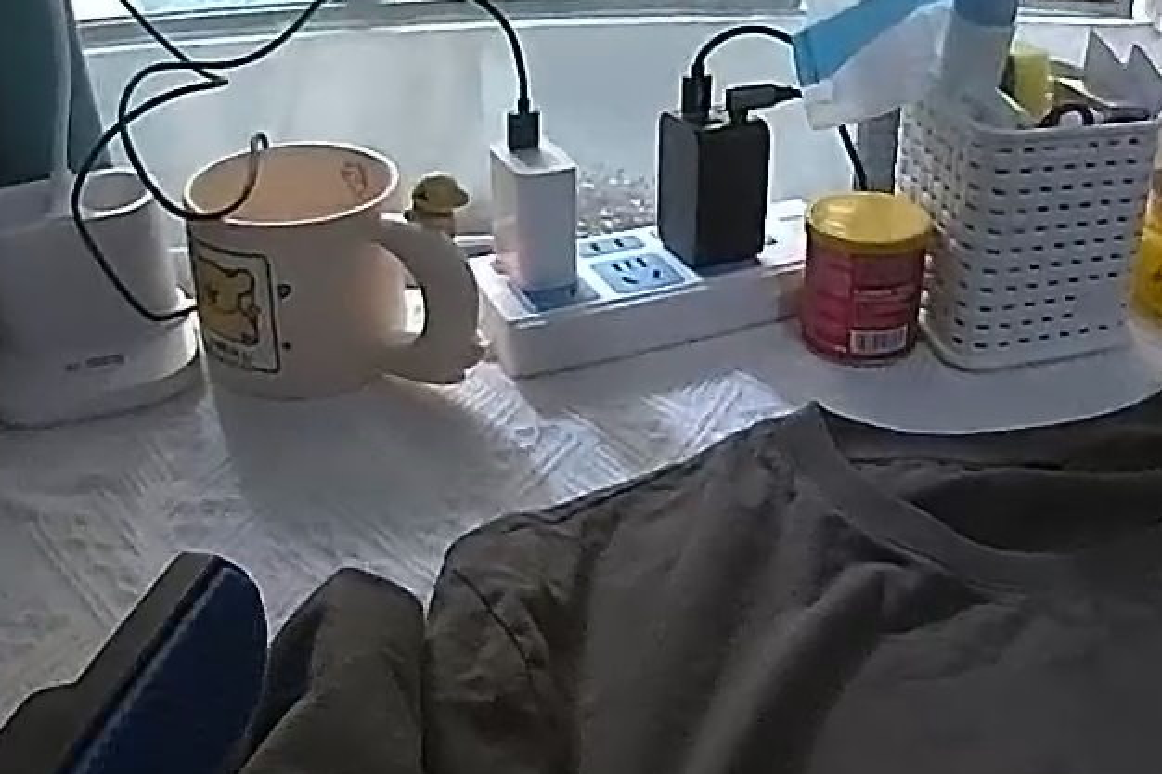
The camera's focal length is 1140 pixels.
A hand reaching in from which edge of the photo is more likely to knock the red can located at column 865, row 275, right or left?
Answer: Right.
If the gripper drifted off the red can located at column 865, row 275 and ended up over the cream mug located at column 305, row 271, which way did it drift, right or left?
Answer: Left.
